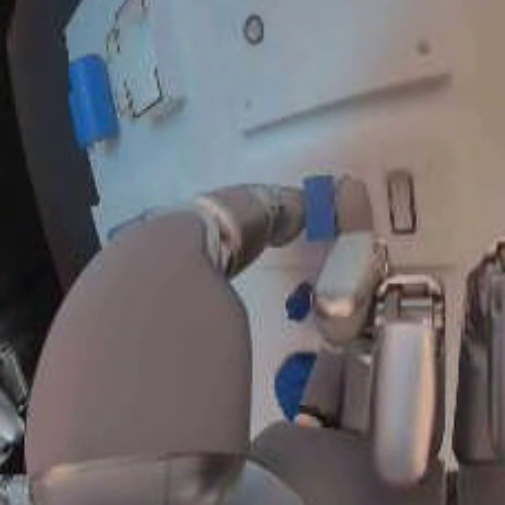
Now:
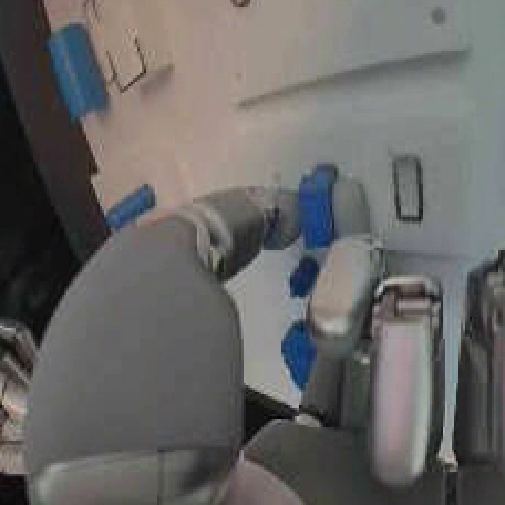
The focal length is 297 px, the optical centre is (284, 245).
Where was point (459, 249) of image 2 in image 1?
[451, 258]
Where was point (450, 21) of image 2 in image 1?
[433, 51]
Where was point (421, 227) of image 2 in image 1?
[415, 239]
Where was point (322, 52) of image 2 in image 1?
[324, 82]
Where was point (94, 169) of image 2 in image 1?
[95, 198]
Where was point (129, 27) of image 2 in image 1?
[149, 58]
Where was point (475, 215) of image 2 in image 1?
[462, 225]
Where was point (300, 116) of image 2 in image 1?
[302, 141]
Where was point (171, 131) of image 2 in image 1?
[179, 160]
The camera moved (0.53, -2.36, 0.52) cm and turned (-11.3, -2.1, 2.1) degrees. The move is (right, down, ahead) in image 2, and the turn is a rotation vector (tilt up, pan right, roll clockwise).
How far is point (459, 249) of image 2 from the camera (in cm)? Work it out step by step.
In image 1: (451, 258)
Lens distortion: too large to triangulate
Estimated depth ≈ 11.6 cm
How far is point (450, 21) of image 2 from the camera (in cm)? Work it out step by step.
In image 1: (433, 51)
Lens distortion: too large to triangulate
Estimated depth ≈ 8.1 cm
